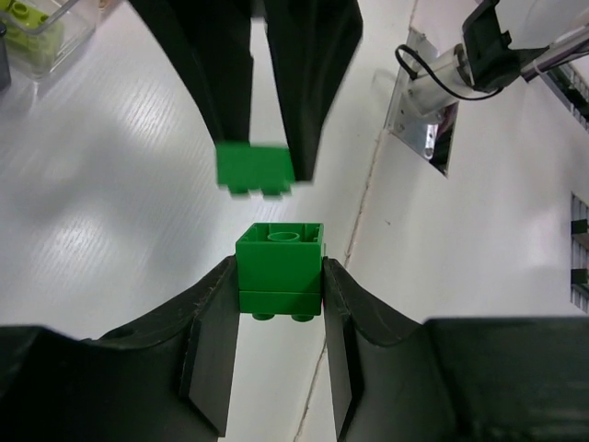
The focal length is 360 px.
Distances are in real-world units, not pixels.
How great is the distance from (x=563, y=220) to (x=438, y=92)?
0.441 metres

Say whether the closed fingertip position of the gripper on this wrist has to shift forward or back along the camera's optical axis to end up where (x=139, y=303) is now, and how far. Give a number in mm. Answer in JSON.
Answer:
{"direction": "forward", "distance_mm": 136}

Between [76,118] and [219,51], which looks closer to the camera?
[219,51]

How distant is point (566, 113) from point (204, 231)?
2.944 feet

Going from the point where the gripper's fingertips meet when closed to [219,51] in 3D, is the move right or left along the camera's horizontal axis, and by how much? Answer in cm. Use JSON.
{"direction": "left", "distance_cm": 2.7}

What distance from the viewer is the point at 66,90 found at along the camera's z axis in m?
0.286

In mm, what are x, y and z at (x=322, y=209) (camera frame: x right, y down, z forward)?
(27, -13, 399)

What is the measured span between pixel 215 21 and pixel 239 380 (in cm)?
28.0

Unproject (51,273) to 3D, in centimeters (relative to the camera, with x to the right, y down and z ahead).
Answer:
(-17.8, 3.8, 25.9)

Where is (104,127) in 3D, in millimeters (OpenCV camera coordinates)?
(-160, -77, 296)

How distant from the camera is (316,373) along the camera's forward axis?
0.356 metres

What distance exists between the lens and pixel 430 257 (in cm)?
47.2

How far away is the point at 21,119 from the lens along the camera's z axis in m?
0.266

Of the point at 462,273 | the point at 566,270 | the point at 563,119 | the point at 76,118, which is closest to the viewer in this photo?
the point at 76,118

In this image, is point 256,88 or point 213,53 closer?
point 213,53

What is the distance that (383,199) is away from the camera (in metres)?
0.447

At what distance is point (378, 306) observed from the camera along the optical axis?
0.093 m

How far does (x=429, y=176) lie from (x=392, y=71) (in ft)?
0.521

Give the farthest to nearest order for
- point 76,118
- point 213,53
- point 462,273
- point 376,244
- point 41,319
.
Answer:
1. point 462,273
2. point 376,244
3. point 76,118
4. point 41,319
5. point 213,53

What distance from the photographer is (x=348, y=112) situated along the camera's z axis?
0.448 metres

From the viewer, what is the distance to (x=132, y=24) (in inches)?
12.75

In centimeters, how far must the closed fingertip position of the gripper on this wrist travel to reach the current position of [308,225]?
2.2

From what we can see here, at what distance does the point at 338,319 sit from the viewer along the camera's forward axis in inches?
3.70

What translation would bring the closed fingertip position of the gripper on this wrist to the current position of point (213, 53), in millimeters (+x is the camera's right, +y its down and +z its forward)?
(-29, -89, 1)

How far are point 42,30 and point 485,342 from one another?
0.329 meters

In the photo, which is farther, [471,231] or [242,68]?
[471,231]

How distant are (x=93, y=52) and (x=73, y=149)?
89mm
